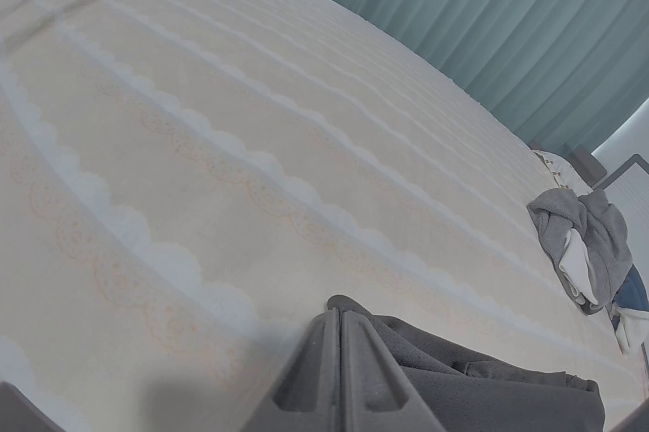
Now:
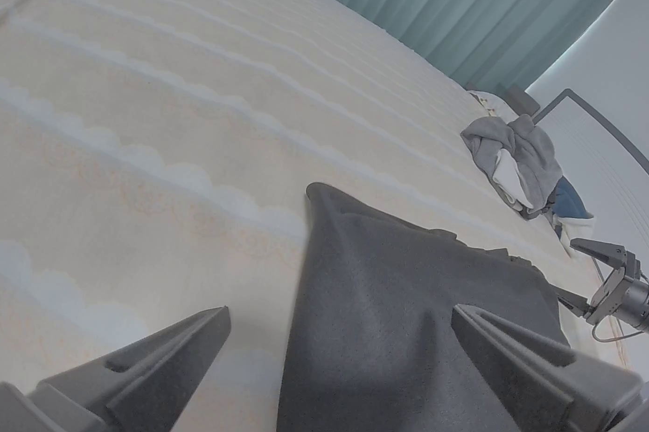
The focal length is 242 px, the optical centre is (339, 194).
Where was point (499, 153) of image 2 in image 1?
[569, 234]
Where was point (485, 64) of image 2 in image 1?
[552, 122]
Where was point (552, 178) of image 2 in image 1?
[623, 270]
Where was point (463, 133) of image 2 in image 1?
[530, 206]
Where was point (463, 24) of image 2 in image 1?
[531, 78]
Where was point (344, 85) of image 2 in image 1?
[404, 144]
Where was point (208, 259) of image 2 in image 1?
[176, 382]
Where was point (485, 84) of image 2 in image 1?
[551, 143]
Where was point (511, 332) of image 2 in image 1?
on the gripper
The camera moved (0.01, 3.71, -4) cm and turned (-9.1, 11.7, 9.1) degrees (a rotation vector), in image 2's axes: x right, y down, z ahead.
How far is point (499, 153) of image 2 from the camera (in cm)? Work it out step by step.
Match in image 1: (569, 234)
Lens distortion: too large to triangulate
Depth by eye ≈ 41.1 cm
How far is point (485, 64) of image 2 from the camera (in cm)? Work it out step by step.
Match in image 1: (552, 122)
Lens distortion: too large to triangulate
Depth by eye ≈ 131.0 cm
